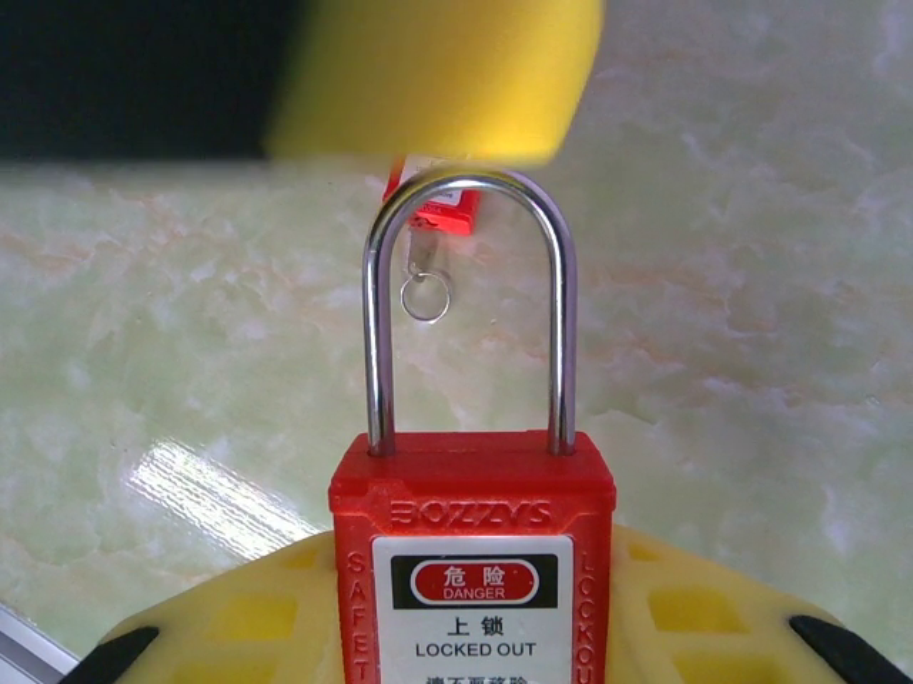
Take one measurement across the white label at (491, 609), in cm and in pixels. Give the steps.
True span ≈ 2.5 cm
Edge pixels: (377, 609), (571, 609)
Span in the image = 571 - 377 = 194 px
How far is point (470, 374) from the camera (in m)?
0.247
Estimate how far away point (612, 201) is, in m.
0.248
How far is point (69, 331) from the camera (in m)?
0.268
